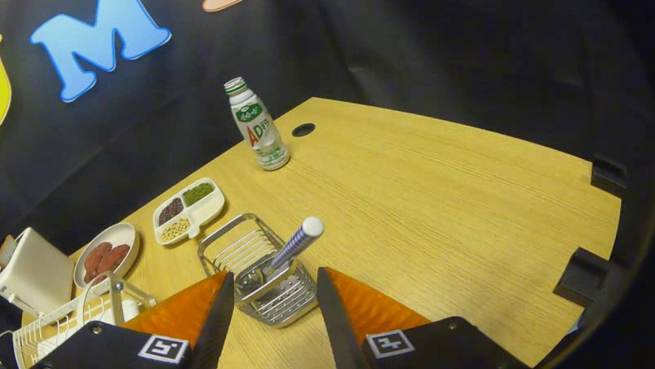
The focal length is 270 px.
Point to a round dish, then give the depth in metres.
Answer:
(108, 255), 0.363 metres

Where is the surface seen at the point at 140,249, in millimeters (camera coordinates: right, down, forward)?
(-343, 150, 401)

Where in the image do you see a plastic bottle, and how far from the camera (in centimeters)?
(257, 125), 41.6 centimeters

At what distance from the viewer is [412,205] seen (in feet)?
1.035

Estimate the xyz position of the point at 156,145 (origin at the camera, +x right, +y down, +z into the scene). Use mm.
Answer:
(-461, -118, 611)

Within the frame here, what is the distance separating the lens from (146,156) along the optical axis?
603 millimetres

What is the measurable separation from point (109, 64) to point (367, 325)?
79.6 cm

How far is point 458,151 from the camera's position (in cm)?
36.3

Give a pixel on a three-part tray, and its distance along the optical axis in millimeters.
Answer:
(189, 210), 440 millimeters

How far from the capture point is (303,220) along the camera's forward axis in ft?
1.172

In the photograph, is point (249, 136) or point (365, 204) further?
point (249, 136)

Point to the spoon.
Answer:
(296, 244)

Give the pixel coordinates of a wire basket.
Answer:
[255,268]

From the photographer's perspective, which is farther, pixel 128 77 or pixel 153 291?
pixel 128 77

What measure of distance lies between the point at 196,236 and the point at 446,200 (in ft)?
1.218

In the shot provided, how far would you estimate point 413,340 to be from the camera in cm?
7.3

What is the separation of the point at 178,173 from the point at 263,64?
460 mm

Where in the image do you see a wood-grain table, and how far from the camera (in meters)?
[440, 206], 0.297 meters

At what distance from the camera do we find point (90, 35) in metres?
0.380

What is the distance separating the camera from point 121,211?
594 mm

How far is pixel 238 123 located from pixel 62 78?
560mm

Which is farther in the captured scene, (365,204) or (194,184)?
(194,184)

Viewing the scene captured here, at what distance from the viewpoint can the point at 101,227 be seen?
0.564m
